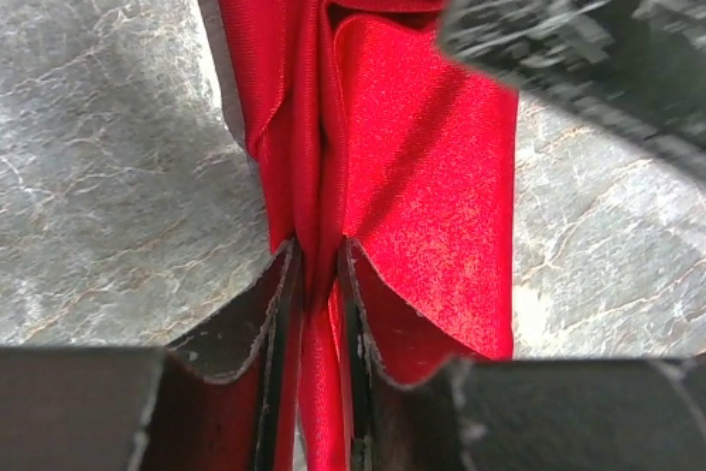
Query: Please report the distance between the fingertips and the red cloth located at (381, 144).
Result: 3 cm.
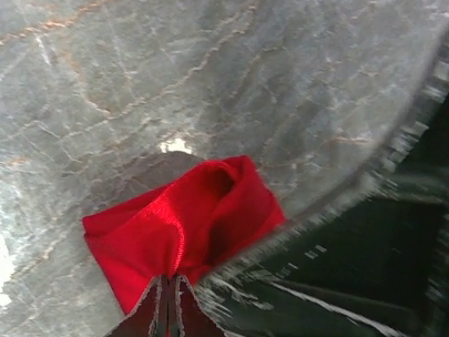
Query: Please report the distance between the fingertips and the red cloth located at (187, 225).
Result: 2 cm.
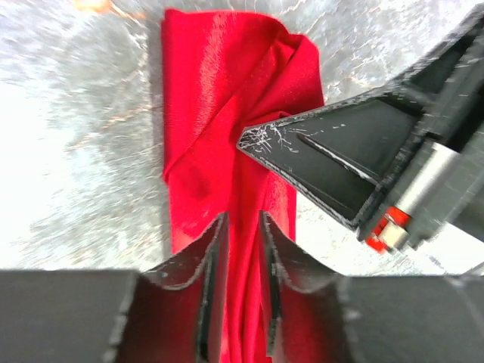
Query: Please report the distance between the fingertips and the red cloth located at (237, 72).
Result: 8 cm.
